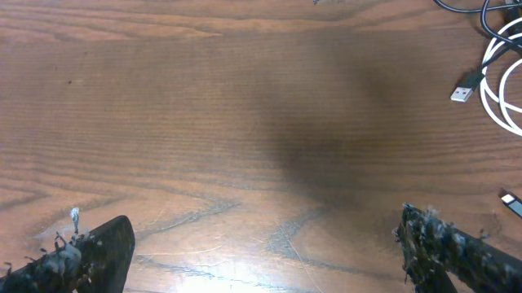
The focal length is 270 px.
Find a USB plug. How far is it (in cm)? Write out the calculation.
Pixel: (466, 86)
Edge pixels: (456, 101), (478, 70)
Size in pixels = √((478 − 456)² + (101 − 70)²) = 38 px
Real size ≈ 3.7 cm
Distance from the camera = focal length × real size / size in pixels = 270 × 3.7 / 38 = 26.3 cm
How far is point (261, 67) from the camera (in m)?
0.275
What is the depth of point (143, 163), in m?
0.261
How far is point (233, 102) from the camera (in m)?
0.268
